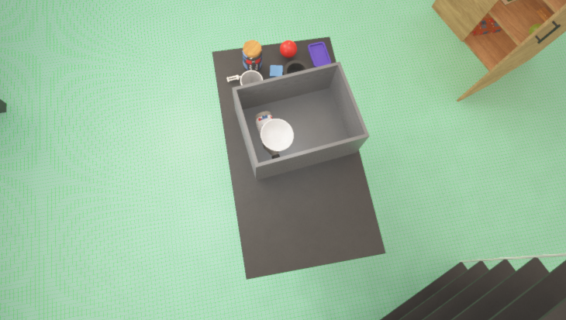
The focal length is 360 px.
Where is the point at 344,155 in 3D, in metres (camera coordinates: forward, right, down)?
(1.379, 0.234, -0.018)

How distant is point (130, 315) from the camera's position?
1.72 m

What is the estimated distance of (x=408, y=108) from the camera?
2.16 meters

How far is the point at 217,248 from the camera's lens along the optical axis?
1843 mm

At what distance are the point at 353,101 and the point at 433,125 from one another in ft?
3.52

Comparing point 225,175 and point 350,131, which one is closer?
point 350,131

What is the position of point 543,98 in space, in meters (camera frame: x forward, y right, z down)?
(2.239, 1.581, -0.372)

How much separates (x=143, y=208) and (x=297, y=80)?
1104 mm

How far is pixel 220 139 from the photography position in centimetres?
202.4

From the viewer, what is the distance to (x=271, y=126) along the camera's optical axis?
131.3 cm

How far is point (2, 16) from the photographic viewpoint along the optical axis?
7.133 feet

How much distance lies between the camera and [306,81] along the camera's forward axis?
1.36 metres

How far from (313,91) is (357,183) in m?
0.41

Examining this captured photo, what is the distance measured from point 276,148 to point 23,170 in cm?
149.1

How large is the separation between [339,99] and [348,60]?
0.94 metres

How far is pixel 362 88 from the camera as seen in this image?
2.18m

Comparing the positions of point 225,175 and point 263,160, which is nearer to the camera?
point 263,160

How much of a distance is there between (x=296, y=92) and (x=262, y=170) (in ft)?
1.22

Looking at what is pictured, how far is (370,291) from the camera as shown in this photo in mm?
1828

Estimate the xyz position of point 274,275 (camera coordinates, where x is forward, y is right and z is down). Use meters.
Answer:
(1.821, -0.045, 0.585)
